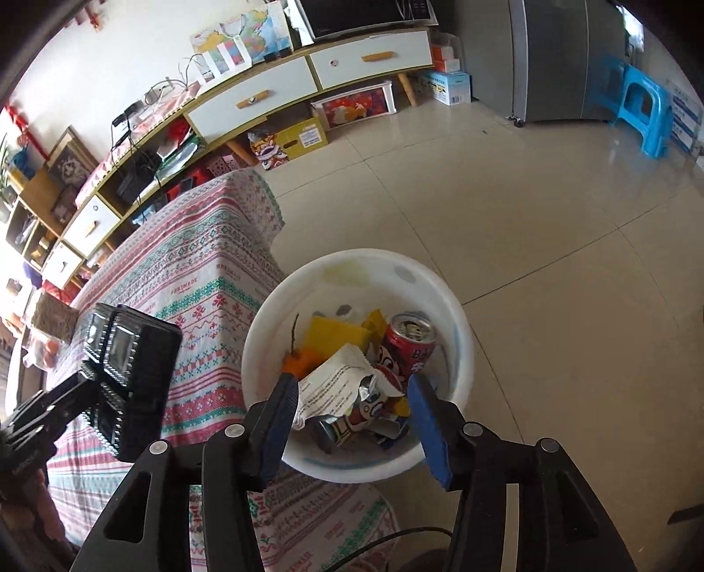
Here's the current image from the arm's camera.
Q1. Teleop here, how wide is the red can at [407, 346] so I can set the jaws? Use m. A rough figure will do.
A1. 0.05

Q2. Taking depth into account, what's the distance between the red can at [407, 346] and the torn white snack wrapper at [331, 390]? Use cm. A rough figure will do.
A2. 8

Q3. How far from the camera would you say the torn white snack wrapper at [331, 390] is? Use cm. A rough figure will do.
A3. 20

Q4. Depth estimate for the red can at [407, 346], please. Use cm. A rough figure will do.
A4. 24

